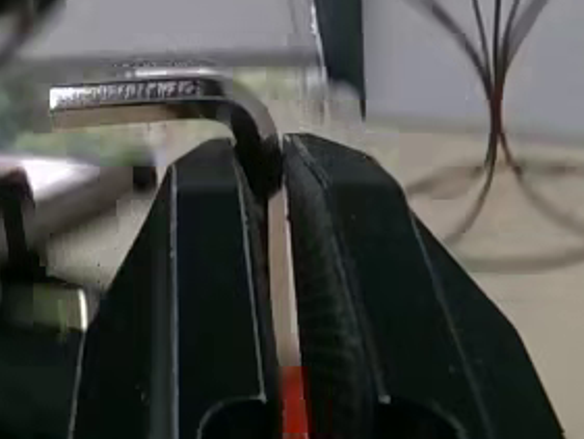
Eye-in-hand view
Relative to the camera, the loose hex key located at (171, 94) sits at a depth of 100 mm.
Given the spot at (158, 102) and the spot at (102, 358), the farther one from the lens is the spot at (158, 102).
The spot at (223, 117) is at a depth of 99 mm.
